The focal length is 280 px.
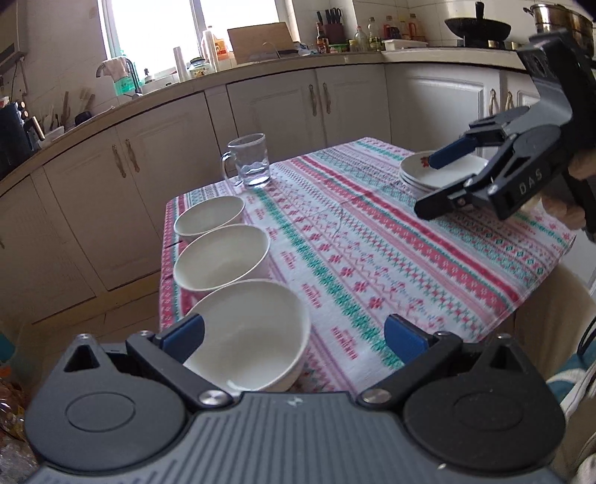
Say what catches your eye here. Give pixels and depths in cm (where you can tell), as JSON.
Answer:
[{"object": "clear glass mug", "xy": [250, 161]}, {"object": "small table", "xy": [428, 268], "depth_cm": 28.6}]

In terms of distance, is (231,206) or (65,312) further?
(65,312)

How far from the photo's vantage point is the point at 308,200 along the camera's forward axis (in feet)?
1.56

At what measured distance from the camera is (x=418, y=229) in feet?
1.14

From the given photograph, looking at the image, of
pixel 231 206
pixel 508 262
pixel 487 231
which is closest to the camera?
pixel 508 262

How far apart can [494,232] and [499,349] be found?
1.044 ft

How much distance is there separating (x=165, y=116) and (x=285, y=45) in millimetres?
860

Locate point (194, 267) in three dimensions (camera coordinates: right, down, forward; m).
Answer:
(-0.118, 0.019, 0.308)

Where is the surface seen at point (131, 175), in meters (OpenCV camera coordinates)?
(-0.657, -0.301, 0.946)

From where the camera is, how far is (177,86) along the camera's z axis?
81.8 centimetres

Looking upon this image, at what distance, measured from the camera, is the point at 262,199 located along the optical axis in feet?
1.68

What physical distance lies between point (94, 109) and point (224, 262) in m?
1.47

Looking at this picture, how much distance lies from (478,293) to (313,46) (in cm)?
166.5

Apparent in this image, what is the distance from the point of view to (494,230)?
311 millimetres

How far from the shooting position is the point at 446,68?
2.518 feet

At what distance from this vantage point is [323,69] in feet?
3.30

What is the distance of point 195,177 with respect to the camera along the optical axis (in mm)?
1064

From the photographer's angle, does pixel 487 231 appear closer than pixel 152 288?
Yes
